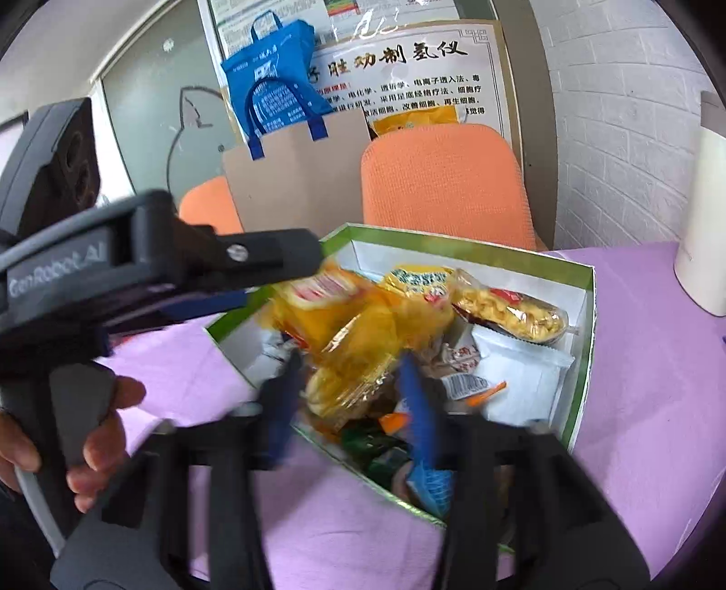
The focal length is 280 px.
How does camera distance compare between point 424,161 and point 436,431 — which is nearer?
point 436,431

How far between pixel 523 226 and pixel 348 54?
2.325ft

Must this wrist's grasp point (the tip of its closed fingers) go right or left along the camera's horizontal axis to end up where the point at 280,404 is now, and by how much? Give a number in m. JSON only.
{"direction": "left", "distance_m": 0.023}

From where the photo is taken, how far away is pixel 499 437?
0.201 feet

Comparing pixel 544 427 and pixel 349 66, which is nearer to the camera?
pixel 544 427

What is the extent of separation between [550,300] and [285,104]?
798 millimetres

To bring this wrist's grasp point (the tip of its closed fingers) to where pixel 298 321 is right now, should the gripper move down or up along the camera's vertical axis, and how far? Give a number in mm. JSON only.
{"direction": "up", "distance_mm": 20}

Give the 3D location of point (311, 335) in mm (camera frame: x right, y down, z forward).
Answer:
(-18, 22, 125)

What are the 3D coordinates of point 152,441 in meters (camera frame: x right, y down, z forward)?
(-0.055, 0.044, 0.054)

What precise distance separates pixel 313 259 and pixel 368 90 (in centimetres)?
85.6

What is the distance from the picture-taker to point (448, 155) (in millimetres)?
505

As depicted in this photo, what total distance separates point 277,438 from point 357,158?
2.192 feet

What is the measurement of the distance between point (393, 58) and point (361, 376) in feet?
2.905

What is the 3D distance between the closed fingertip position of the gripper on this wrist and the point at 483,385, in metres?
0.072

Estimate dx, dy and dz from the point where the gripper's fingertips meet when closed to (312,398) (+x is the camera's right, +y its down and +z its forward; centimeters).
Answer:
(-2.2, 2.4, 1.1)

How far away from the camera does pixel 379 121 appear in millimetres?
766

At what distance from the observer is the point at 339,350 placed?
4.92 inches

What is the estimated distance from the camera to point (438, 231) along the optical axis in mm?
547

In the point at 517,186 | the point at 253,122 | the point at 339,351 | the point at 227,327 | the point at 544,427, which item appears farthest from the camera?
the point at 253,122

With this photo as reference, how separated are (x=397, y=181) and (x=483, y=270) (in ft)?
1.195

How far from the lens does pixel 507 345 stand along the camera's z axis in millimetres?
156

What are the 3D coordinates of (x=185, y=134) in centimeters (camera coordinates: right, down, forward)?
(-71.7, -65.8, 92.6)

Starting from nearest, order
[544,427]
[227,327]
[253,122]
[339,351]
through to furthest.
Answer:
[544,427] < [339,351] < [227,327] < [253,122]

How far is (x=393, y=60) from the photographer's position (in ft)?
2.061

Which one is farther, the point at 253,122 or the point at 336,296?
the point at 253,122

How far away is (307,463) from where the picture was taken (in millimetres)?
175

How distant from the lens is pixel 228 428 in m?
0.067
